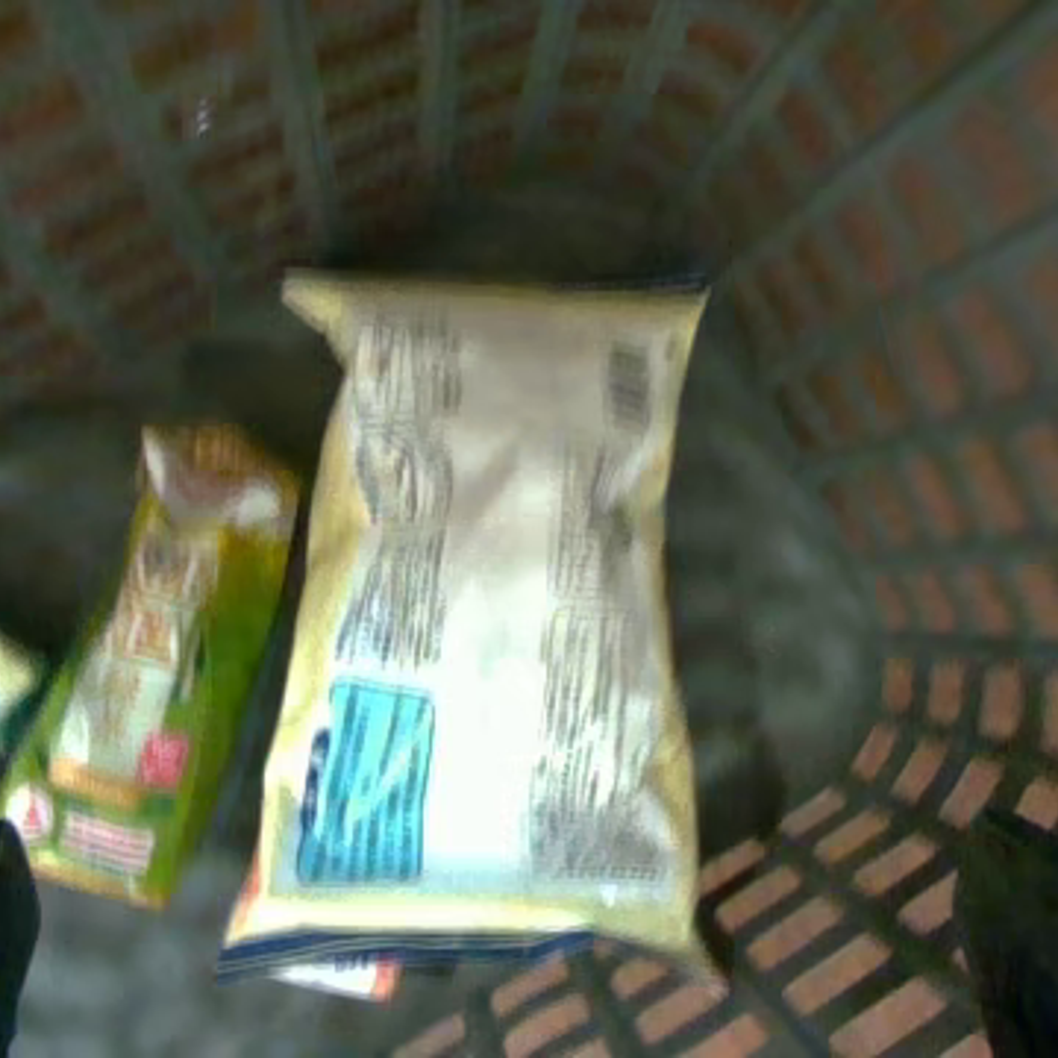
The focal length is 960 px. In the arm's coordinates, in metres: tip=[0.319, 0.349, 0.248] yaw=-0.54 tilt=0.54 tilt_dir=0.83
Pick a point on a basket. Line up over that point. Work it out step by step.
Basket: at (1050, 216)
Going straight down, the gripper lands at: (432, 709)
Gap right in the picture: about 0.120 m
Gap up in the picture: about 0.103 m
Picture right, in the arm's axes = (cos(yaw), sin(yaw)) = (cos(-0.54), sin(-0.54)) = (0.858, -0.514)
Picture up, in the arm's axes = (-sin(yaw), cos(yaw)) = (0.514, 0.858)
Move = gap right * picture right + gap up * picture up = 0.120 * (0.858, -0.514) + 0.103 * (0.514, 0.858) = (0.156, 0.027) m
Target = tip + move = (0.319, 0.349) + (0.156, 0.027) = (0.475, 0.376) m
Distance to move = sqrt(0.156^2 + 0.027^2) = 0.158 m
Lined up already (within 0.02 m)? 0.158 >= 0.02, so no
